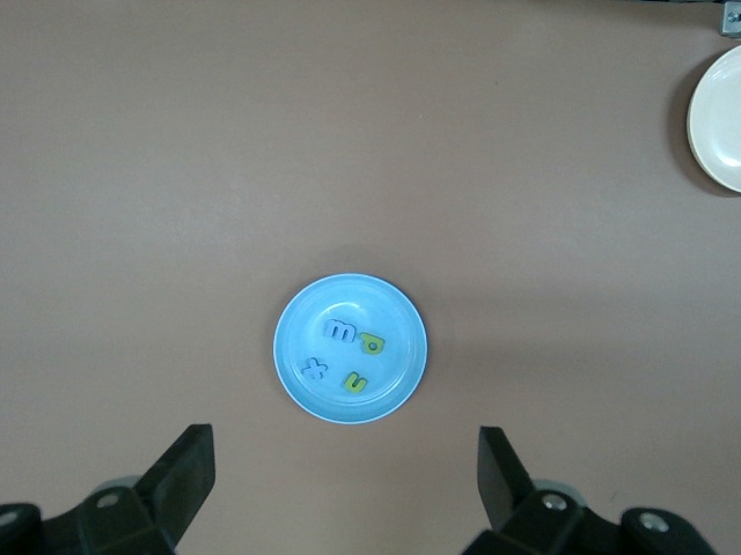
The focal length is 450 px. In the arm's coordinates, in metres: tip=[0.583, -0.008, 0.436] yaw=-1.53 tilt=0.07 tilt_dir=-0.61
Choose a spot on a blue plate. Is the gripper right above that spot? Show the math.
Blue plate: pixel (351, 338)
Going straight down, the gripper lands at: (353, 318)
Offset right in the image ≈ -0.003 m
Offset up in the image ≈ -0.026 m
Image right, in the arm's axes = (cos(yaw), sin(yaw)) = (cos(-1.53), sin(-1.53)) = (0.041, -0.999)
Image up, in the arm's axes = (-sin(yaw), cos(yaw)) = (0.999, 0.041)
Move = offset right × image right + offset up × image up = -0.003 × (0.041, -0.999) + (-0.026) × (0.999, 0.041) = (-0.026, 0.002) m
Goal = tip + move = (0.583, -0.008) + (-0.026, 0.002) = (0.557, -0.006) m
Distance to move = √((-0.026)² + 0.002²) = 0.026 m
Lined up (within 0.02 m)? 0.026 ≥ 0.02, so no
